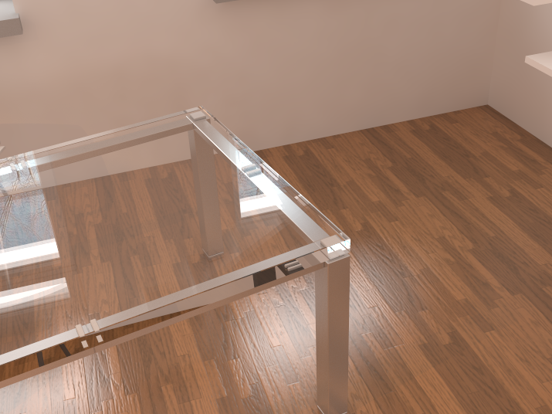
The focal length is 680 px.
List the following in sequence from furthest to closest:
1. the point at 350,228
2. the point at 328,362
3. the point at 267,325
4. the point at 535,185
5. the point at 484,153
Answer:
the point at 484,153
the point at 535,185
the point at 350,228
the point at 267,325
the point at 328,362

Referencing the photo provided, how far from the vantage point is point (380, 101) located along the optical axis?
4121mm

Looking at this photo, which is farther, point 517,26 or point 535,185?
point 517,26

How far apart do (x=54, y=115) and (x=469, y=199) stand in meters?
2.17

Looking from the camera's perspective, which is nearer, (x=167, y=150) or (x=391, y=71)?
(x=167, y=150)

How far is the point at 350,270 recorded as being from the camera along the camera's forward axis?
306 cm

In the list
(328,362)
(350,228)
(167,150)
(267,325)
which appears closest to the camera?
(328,362)

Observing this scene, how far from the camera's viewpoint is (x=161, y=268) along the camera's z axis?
6.26ft

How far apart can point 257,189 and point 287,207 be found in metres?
0.15

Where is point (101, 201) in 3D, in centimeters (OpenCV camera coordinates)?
(-57, -2, 221)

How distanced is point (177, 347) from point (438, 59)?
2408 mm

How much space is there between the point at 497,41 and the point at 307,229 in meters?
2.66

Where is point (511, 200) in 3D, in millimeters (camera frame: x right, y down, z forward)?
(1159, -34, 3471)

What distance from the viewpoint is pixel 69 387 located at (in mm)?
2538

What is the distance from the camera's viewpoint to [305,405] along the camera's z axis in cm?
244

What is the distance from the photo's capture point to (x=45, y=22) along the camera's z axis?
326 centimetres

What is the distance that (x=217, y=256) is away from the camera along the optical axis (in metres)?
1.94

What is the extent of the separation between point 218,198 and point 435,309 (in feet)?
3.71

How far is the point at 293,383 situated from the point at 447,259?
38.8 inches

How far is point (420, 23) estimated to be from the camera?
393cm

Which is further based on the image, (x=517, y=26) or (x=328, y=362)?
(x=517, y=26)

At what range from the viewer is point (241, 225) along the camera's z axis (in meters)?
2.07

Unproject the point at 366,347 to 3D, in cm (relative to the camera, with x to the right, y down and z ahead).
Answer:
(34, 54, 266)
